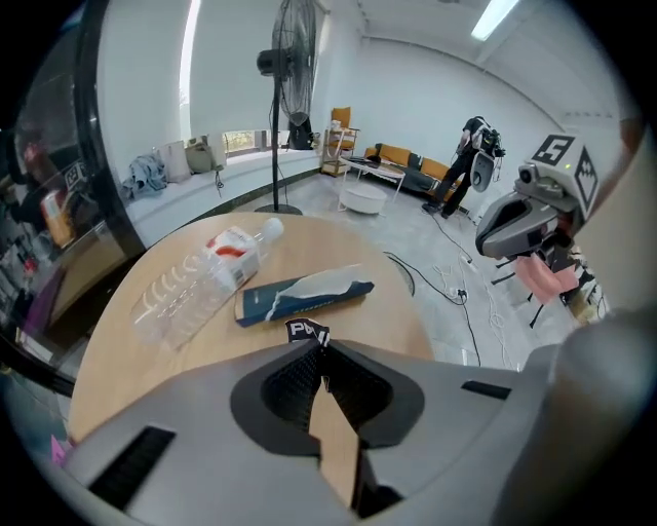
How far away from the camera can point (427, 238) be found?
1.31 meters

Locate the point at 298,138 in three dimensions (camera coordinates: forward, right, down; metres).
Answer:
(1.602, -0.338, -1.578)

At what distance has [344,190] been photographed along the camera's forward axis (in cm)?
133.5

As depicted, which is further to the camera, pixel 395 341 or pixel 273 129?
pixel 273 129

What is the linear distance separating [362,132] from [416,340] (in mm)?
3360

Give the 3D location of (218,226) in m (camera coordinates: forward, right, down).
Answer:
(0.282, -0.223, -0.080)

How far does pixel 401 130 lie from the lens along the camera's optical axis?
204.6 cm

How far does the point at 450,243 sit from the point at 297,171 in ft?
6.39

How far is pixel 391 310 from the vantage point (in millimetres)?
201

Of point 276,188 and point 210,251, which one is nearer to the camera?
point 210,251

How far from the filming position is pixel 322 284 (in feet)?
0.59

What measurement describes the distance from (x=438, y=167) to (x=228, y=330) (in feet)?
10.90

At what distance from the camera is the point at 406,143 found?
2159 mm

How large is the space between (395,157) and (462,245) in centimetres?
186.7

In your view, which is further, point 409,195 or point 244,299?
point 409,195

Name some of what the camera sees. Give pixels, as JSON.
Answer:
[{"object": "small black scrap", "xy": [305, 332]}]

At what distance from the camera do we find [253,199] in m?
1.35

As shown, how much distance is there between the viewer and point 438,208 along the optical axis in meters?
1.89
